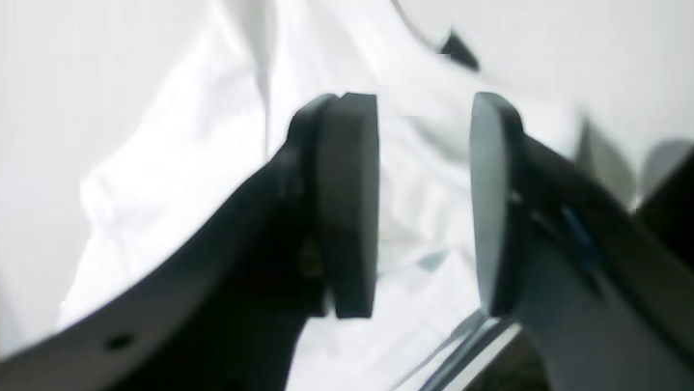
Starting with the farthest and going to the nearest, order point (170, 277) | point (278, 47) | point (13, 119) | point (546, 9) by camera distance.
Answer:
point (13, 119) > point (278, 47) > point (546, 9) > point (170, 277)

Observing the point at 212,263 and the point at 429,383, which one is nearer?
the point at 212,263

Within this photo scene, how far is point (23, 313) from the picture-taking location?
2.158ft

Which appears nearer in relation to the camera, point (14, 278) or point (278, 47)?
point (278, 47)

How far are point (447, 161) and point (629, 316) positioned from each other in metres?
0.170

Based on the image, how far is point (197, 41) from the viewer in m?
0.386

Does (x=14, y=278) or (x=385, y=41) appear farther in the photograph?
(x=14, y=278)

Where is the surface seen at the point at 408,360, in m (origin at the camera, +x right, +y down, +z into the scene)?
(0.029, 0.075, 0.247)

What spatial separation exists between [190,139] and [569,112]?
0.274 meters

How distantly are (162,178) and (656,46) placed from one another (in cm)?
34.4

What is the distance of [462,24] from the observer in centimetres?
22.4

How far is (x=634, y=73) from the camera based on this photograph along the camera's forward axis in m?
0.171

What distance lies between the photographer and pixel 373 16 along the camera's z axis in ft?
0.864

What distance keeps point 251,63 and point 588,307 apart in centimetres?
30.3

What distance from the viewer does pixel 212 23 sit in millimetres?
371

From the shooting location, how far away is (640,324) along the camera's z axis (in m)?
0.056

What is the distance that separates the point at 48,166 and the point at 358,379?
0.450 meters

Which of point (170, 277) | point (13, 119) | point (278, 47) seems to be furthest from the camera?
point (13, 119)

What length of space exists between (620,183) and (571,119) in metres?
0.031

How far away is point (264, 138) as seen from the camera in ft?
1.084

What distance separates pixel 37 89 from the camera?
59.9 cm

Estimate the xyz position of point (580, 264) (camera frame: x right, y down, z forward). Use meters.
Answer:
(0.032, 0.010, 0.069)

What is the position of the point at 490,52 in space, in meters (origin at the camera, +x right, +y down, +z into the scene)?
(0.061, -0.061, 0.214)
